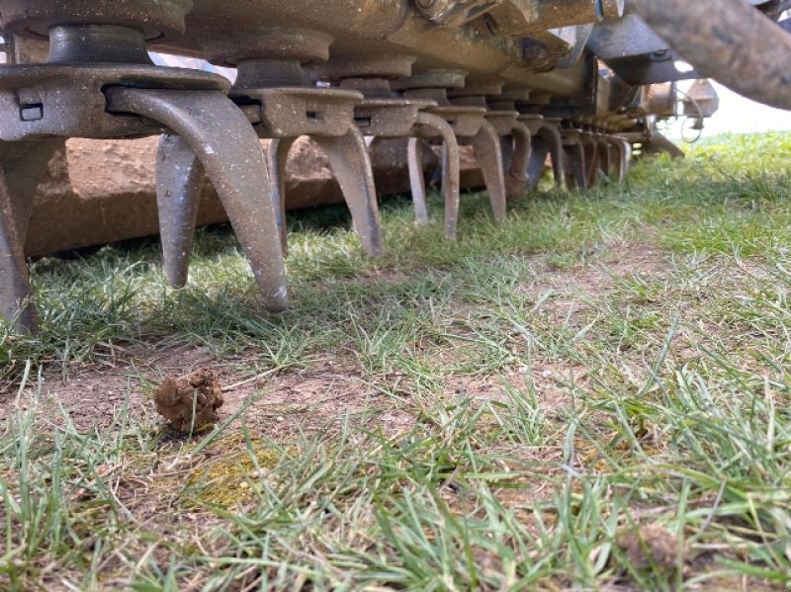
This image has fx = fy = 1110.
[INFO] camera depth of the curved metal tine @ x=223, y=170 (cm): 114
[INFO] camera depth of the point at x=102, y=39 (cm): 114
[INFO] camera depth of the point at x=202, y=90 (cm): 117
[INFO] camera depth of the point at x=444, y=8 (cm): 144
